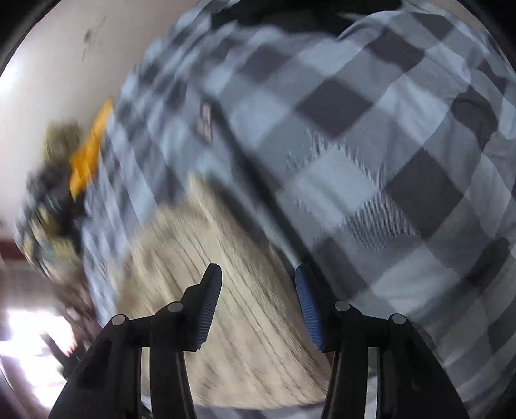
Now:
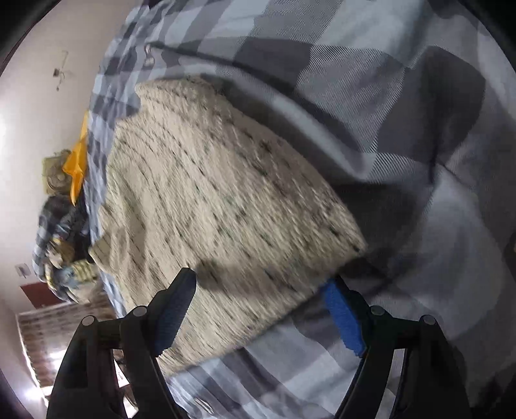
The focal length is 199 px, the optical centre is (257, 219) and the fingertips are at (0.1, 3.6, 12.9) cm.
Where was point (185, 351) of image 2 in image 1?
[213, 397]
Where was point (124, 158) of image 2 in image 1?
[172, 251]
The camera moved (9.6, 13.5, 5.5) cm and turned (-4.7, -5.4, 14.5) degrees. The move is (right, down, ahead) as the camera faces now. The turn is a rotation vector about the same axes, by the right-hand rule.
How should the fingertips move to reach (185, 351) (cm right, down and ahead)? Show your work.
Same point in image 1: (213, 397)
Lens distortion: too large to triangulate
Depth by eye ~ 16.0 cm
Right of the camera ~ -7.3 cm
Down from the camera ~ 13.4 cm
From the fingertips = (right, down, depth) - fingertips = (-7.3, 13.4, 16.0) - (0.1, 3.6, 12.9) = (-7.4, 9.8, 3.1) cm
Between the fingers? no
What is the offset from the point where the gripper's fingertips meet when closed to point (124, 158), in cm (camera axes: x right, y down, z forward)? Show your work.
Same point in image 1: (172, 251)
Lens distortion: too large to triangulate
Depth by eye ~ 19.8 cm
Right of the camera ~ -16.5 cm
Down from the camera ~ -7.6 cm
From the fingertips = (right, down, depth) - fingertips = (-16.5, -7.6, 19.8) - (0.1, 3.6, 12.9) = (-16.6, -11.2, 6.9) cm
Between the fingers? no
